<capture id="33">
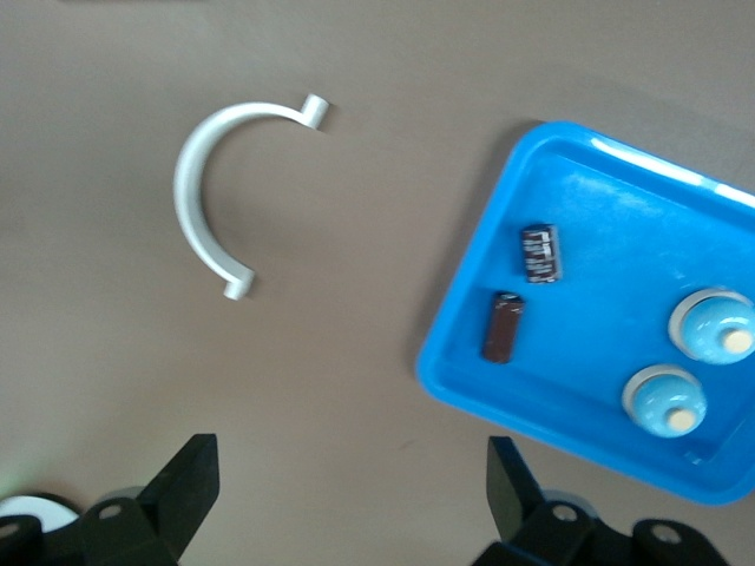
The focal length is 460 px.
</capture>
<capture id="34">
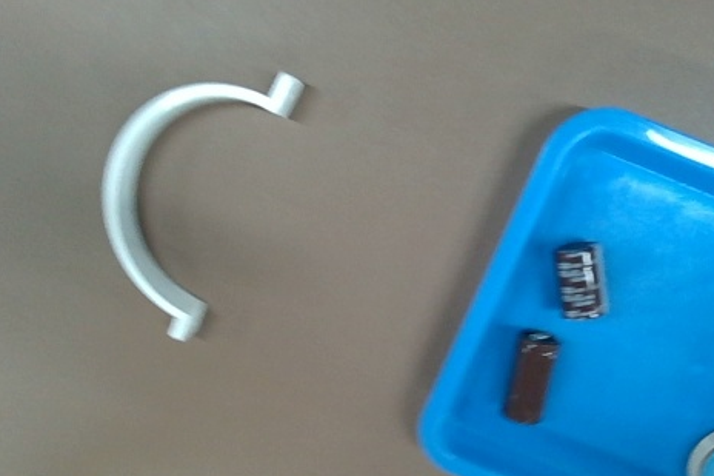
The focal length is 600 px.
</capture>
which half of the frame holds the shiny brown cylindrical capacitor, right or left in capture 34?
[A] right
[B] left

[A] right

